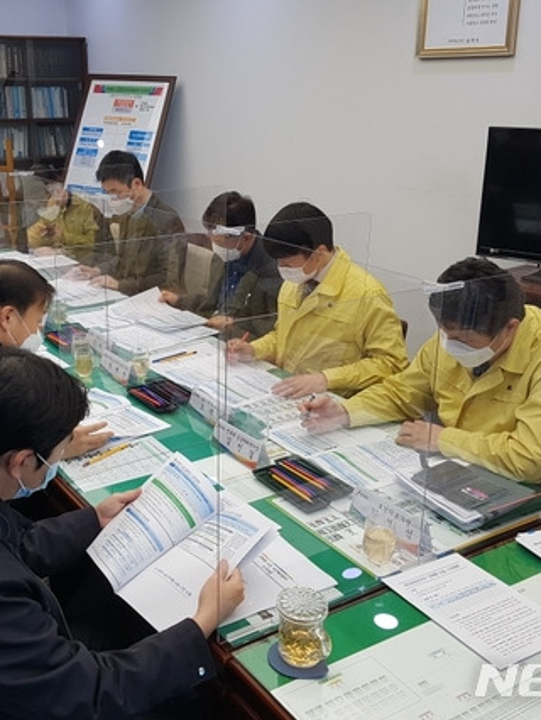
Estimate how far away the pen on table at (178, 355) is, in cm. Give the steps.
Endpoints: (153, 360), (198, 352)
True span ≈ 15.2 cm
Apparent span = √((198 - 153)² + (360 - 352)²) = 46 px
Focal length ≈ 770 px
Distance = focal length · true span / apparent span = 770 · 15.2 / 46 = 254.4 cm
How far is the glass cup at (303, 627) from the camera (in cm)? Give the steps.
Endpoints: (300, 586), (304, 669)
True span ≈ 13.0 cm
Apparent span = √((304 - 300)² + (669 - 586)²) = 83 px
Distance = focal length · true span / apparent span = 770 · 13.0 / 83 = 120.6 cm
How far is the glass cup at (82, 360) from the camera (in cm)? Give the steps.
Endpoints: (80, 332), (85, 382)
True span ≈ 16.6 cm
Apparent span = √((85 - 80)² + (382 - 332)²) = 50 px
Distance = focal length · true span / apparent span = 770 · 16.6 / 50 = 255.6 cm
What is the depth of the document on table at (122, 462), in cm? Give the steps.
Endpoints: (65, 477), (171, 450)
True span ≈ 26.9 cm
Apparent span = √((171 - 65)² + (477 - 450)²) = 109 px
Distance = focal length · true span / apparent span = 770 · 26.9 / 109 = 190.0 cm
